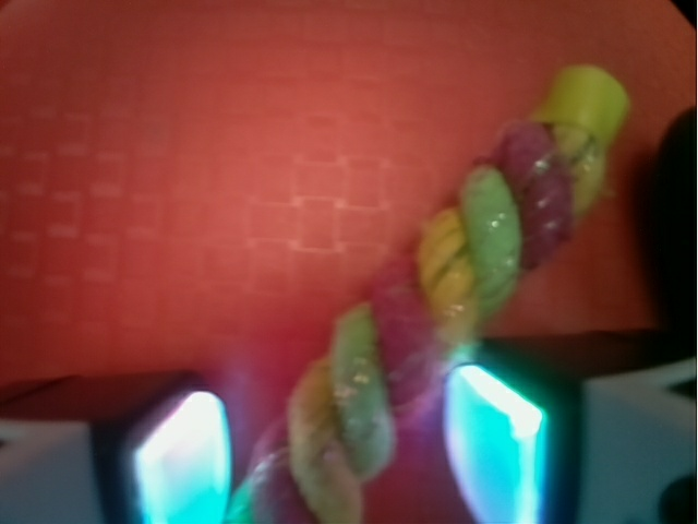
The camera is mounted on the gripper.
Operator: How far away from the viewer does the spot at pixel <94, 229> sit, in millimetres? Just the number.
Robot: 78
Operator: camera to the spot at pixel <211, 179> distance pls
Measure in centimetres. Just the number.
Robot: 7.9
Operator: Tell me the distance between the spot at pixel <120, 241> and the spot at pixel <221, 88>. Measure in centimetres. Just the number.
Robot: 4.1
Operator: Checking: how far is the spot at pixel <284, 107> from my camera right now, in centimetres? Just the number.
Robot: 8.1
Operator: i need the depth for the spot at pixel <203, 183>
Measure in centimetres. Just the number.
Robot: 7.9
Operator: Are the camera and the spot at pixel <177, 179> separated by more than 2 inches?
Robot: yes
